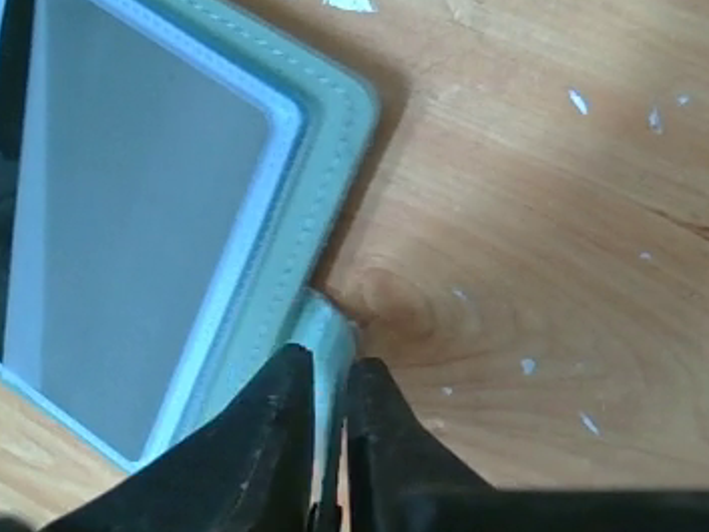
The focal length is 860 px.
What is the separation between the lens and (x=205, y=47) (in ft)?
0.44

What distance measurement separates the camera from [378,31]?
132 millimetres

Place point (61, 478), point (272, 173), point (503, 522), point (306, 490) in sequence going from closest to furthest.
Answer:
point (503, 522) < point (306, 490) < point (272, 173) < point (61, 478)

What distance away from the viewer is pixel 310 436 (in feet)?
0.42

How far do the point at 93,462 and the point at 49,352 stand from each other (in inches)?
1.49

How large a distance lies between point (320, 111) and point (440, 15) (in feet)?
0.08

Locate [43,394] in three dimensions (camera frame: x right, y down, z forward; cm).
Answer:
(-6.6, 2.7, 18.3)

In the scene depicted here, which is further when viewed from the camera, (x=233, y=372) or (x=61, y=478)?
(x=61, y=478)

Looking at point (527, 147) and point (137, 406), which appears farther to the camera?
point (137, 406)

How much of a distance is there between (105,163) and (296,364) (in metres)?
0.05

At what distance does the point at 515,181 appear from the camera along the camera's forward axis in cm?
13.2

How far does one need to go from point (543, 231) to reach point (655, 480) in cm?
4.7

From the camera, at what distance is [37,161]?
6.25 inches

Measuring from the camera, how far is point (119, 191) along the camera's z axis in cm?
15.3

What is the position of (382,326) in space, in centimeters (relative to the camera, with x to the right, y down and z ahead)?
(0.5, 1.1, 15.3)

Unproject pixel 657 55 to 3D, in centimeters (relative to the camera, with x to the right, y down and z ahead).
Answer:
(4.1, -2.9, 11.7)

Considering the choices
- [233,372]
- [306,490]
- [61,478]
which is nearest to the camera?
[306,490]

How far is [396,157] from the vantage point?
0.14 meters

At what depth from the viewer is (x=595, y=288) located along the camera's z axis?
134 mm

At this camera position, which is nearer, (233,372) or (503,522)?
(503,522)

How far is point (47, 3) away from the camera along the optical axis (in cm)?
14.5

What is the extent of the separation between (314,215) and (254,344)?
0.094ft

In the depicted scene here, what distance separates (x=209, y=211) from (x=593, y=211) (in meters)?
0.06
